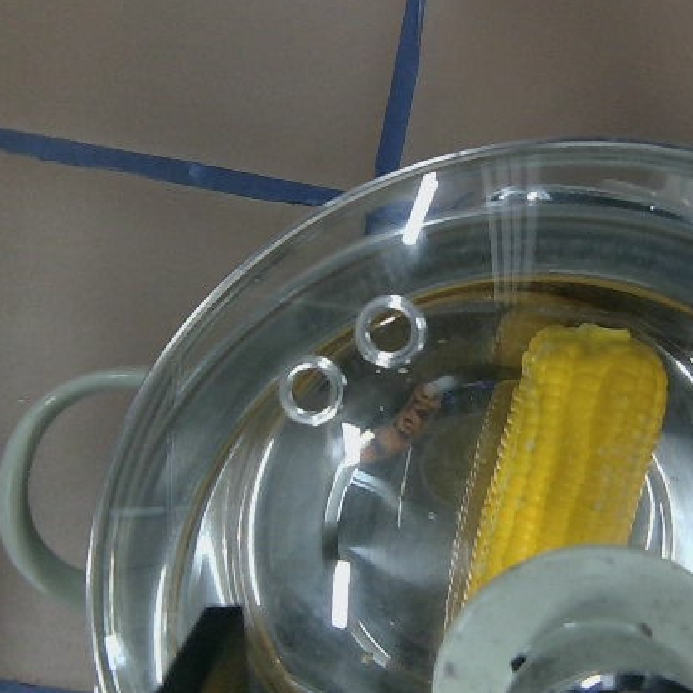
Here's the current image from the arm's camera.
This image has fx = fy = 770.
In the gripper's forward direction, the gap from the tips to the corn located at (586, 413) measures 8.5 cm.
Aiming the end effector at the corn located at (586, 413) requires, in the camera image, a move up.
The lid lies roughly 14.1 cm from the fingertips.
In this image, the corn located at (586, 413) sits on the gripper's right.
